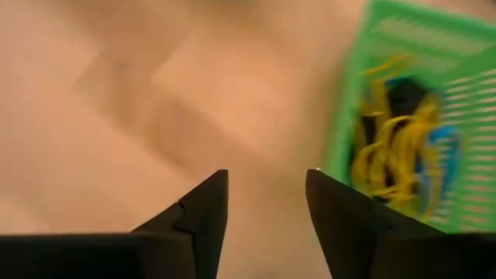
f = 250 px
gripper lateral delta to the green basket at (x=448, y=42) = right 13.2 centimeters
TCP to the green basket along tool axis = 9.5 centimeters
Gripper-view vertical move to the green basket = up
